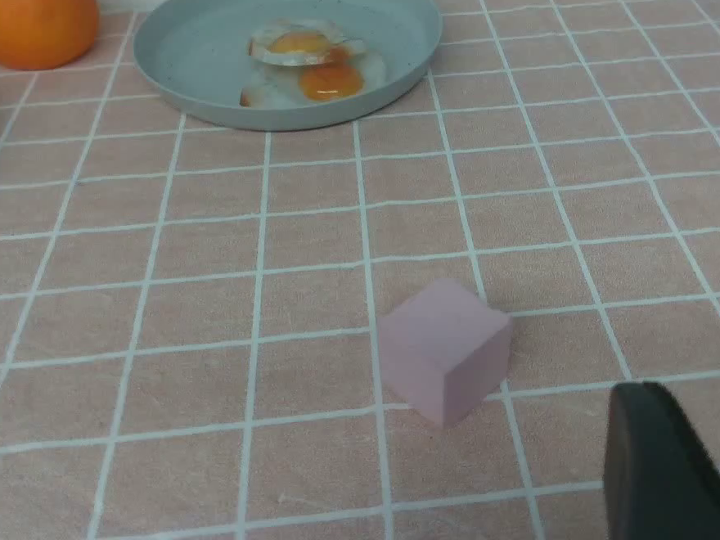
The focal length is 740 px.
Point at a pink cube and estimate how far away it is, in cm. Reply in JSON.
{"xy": [443, 332], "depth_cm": 25.7}
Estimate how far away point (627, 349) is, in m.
0.295
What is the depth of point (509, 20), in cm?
49.9
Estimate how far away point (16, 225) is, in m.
0.357
